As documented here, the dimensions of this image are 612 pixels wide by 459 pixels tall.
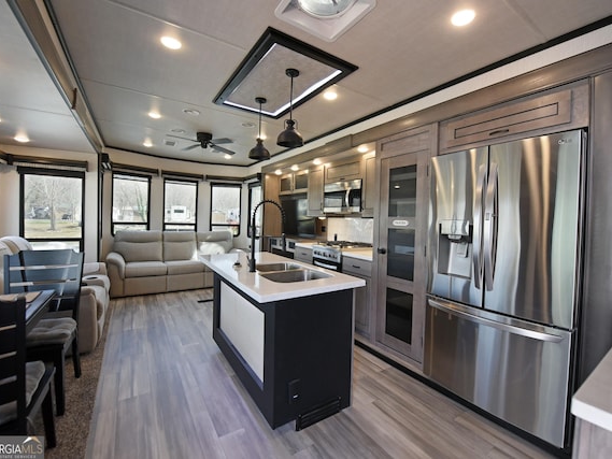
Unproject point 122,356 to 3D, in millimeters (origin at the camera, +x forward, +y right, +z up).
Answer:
(2928, -1773, -1230)

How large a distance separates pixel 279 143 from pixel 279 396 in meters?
1.87

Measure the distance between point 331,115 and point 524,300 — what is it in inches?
105

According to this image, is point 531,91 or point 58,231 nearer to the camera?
point 531,91

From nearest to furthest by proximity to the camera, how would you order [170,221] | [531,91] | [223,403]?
1. [531,91]
2. [223,403]
3. [170,221]

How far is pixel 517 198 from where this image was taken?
1871 millimetres

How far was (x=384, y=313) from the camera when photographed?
302 centimetres

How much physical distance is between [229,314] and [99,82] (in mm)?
2493

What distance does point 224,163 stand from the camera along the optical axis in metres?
6.80

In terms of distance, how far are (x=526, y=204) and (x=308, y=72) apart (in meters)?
1.91

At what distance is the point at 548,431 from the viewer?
5.59 feet

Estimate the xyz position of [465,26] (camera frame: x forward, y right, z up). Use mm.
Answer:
(1775, 991, 1261)

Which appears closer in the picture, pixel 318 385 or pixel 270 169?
pixel 318 385

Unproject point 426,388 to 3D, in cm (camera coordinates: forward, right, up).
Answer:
(243, 102, -134)

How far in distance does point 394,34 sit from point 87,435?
3.20m

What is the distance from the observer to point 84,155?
4668 millimetres

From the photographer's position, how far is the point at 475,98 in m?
2.17

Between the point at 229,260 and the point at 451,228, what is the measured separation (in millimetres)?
2019

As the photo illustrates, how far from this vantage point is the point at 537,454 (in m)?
1.73

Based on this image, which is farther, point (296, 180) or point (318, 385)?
point (296, 180)

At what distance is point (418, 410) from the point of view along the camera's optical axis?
2.14m

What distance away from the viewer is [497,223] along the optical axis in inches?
77.4

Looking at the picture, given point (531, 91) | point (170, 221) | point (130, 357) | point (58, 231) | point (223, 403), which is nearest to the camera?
point (531, 91)
